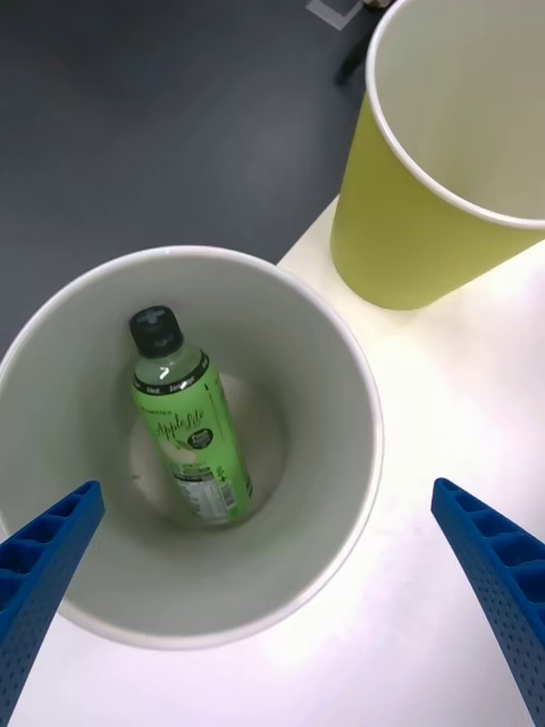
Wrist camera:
Query: With columns numbered from the right edge, is the column shift that would bring the black cap seen at <156, 332> to the centre negative or positive?
Result: Negative
Query: Rotate the picture 90 degrees clockwise: which edge, top or bottom, is the black cap seen at <156, 332> now closer to?
Result: Top
